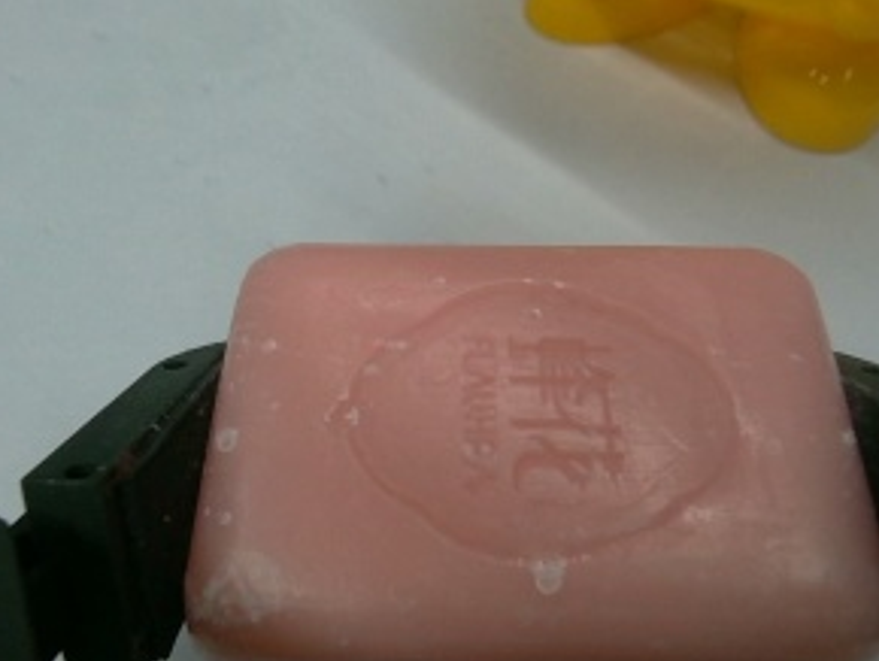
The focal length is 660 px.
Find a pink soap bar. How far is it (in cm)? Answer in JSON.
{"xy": [534, 471], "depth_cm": 7.0}
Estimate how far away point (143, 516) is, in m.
0.067
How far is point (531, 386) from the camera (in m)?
0.075
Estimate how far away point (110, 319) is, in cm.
12.6
